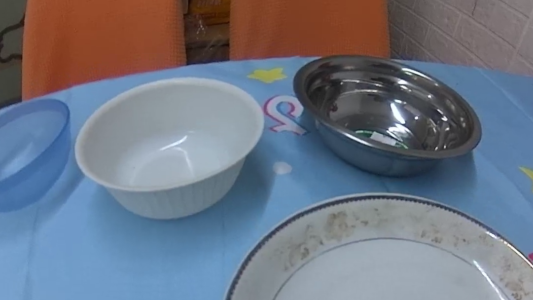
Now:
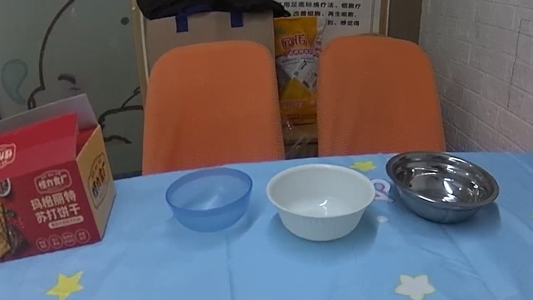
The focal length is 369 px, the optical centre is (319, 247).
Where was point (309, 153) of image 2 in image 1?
[222, 57]
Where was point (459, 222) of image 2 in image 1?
[412, 176]
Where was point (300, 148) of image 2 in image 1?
[213, 51]
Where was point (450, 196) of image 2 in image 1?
[400, 127]
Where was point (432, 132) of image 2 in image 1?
[375, 35]
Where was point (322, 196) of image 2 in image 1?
[181, 131]
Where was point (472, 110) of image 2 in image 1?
[426, 15]
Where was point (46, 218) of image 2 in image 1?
out of view
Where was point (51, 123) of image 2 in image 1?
out of view
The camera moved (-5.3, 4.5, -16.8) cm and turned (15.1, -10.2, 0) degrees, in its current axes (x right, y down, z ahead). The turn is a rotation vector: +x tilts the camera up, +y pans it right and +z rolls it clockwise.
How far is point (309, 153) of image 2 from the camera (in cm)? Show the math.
In image 1: (222, 57)
Lens distortion: too large to triangulate
Depth by eye: about 118.0 cm
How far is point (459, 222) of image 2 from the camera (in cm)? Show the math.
In image 1: (412, 176)
Lens distortion: too large to triangulate
Depth by eye: about 41.9 cm
